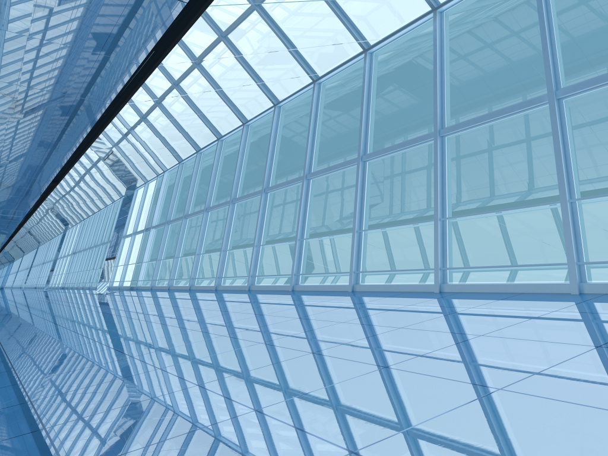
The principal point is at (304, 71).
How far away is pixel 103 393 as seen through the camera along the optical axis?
387cm

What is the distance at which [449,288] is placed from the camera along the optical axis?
674cm

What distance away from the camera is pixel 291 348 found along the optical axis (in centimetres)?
453

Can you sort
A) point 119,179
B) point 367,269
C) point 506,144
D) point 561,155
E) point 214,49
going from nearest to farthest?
1. point 561,155
2. point 214,49
3. point 119,179
4. point 367,269
5. point 506,144

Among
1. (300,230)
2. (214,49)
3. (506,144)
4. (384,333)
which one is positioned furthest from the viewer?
(506,144)

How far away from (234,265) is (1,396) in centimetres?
2959

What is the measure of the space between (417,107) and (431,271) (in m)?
15.9

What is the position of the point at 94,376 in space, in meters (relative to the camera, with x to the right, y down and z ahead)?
(-1.89, 2.75, 4.54)

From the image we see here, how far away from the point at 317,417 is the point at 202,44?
5022 mm

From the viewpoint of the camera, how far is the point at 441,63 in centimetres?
854

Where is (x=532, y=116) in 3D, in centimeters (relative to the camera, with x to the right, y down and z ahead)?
(2576, 511, 5672)

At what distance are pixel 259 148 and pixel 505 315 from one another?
35194 mm

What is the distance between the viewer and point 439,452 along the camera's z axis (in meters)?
2.09

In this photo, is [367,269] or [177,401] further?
[367,269]

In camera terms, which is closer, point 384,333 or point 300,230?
point 384,333

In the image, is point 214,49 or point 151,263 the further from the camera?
point 151,263

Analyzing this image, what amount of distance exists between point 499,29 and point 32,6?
59377 millimetres

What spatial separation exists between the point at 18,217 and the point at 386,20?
21.7 meters

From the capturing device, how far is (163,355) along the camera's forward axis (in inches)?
198

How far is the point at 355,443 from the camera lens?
229 centimetres

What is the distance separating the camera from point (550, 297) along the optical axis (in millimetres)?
5316

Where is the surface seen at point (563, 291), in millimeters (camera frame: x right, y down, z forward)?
(2811, 2380, 5440)

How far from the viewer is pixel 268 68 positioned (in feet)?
31.0
